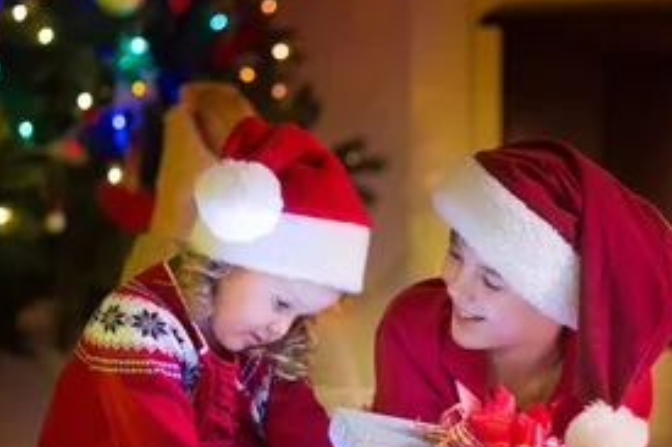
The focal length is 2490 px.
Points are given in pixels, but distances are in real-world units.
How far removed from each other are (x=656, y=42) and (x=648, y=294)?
2.35 meters

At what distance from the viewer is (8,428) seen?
609 cm

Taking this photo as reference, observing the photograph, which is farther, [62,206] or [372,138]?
[372,138]

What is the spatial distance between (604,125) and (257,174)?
2.52 meters

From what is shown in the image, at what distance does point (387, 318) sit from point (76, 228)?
82.2 inches

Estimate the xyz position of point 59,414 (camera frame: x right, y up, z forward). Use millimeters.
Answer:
(-418, -289, 3786)

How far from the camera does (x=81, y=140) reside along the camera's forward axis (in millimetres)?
5909

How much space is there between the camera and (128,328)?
3.60 m

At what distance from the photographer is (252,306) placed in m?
3.65

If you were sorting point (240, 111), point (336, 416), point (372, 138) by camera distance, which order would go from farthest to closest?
point (372, 138), point (240, 111), point (336, 416)

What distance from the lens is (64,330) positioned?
5886 mm

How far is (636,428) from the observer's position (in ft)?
11.6

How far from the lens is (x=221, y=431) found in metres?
3.75

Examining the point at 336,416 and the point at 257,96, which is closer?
the point at 336,416

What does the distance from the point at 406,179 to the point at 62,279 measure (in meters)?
1.22

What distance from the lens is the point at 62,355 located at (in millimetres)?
5969

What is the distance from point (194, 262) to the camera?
3.68 m

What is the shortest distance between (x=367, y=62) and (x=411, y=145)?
757 millimetres

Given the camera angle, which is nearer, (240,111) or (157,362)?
(157,362)

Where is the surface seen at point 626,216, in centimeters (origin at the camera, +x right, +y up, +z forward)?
(42, 1, 357)

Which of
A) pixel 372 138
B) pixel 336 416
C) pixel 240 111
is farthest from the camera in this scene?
pixel 372 138

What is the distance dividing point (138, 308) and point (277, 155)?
0.32 metres

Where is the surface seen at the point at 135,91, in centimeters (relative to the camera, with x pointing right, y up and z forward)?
(-47, 31, 585)
